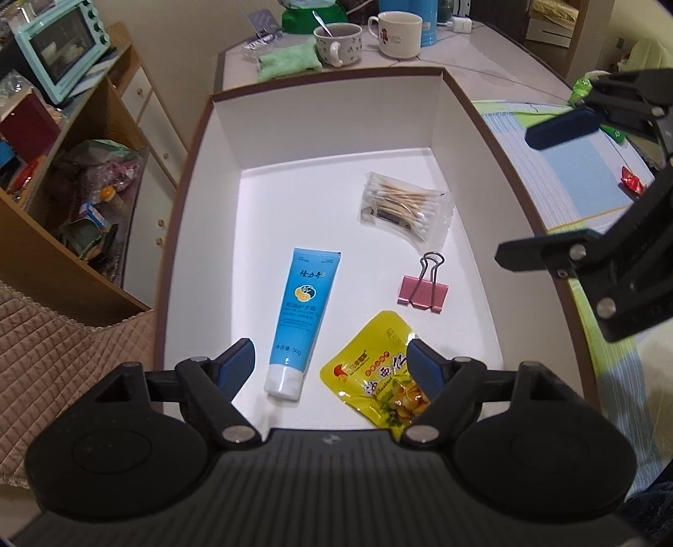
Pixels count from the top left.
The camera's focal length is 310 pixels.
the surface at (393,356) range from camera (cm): 24.3
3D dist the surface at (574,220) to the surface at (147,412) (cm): 43.6
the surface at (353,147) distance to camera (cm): 35.9
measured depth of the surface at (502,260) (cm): 14.0
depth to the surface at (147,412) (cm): 6.0
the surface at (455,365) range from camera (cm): 10.1
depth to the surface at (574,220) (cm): 30.2
